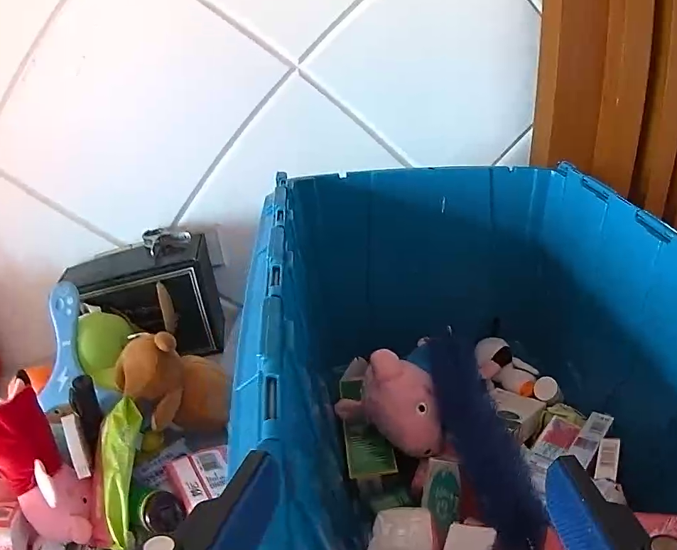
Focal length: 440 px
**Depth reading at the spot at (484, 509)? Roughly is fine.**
About 32 centimetres.

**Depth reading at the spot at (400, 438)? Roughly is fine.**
About 42 centimetres.

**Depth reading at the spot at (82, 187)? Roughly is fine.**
About 65 centimetres.

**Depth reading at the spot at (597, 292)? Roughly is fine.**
About 46 centimetres.

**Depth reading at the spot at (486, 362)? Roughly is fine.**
About 55 centimetres.

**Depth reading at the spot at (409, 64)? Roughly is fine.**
About 69 centimetres.

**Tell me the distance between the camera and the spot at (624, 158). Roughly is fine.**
About 70 centimetres.

